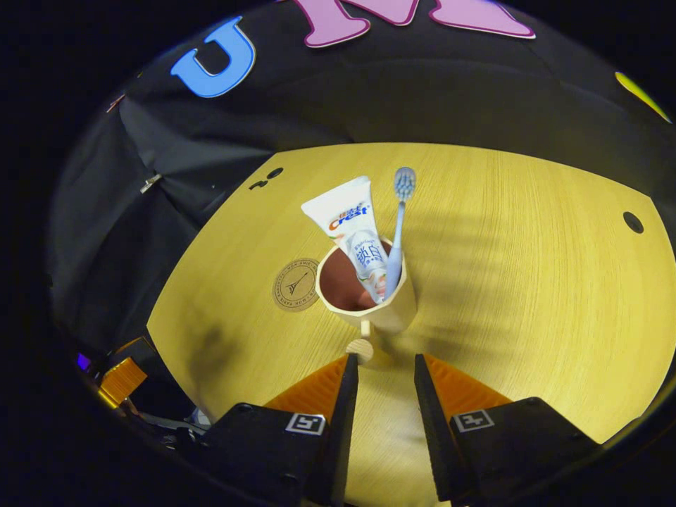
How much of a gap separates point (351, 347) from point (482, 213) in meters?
0.261

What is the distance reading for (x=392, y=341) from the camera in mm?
219

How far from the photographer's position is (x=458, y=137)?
348 millimetres

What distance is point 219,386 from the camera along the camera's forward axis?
26.7cm

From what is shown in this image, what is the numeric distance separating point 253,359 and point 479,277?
12.62 inches

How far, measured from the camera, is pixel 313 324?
0.889 ft

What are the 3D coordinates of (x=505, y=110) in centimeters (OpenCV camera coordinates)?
(25.9, -28.1, 22.5)

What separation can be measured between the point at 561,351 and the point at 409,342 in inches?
6.79

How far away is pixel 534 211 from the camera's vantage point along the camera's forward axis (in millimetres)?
226

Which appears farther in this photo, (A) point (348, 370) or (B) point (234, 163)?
(B) point (234, 163)

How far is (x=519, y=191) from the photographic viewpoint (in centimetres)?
25.5

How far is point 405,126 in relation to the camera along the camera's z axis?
38.6 cm

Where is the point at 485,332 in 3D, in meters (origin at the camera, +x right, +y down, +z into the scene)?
(0.144, 0.091, 0.179)

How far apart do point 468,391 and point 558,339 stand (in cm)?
16.8

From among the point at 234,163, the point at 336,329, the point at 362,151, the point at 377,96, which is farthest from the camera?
the point at 234,163

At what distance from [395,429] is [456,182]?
1.307ft

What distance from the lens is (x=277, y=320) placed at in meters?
0.297

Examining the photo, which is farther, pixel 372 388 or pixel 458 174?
pixel 458 174

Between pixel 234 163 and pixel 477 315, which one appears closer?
pixel 477 315

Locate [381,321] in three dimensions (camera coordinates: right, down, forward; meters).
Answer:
(0.034, 0.063, 0.175)

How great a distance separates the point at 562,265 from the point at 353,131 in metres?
0.516

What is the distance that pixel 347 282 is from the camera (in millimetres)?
223

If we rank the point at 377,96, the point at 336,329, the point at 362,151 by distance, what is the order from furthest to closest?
the point at 362,151 > the point at 377,96 > the point at 336,329
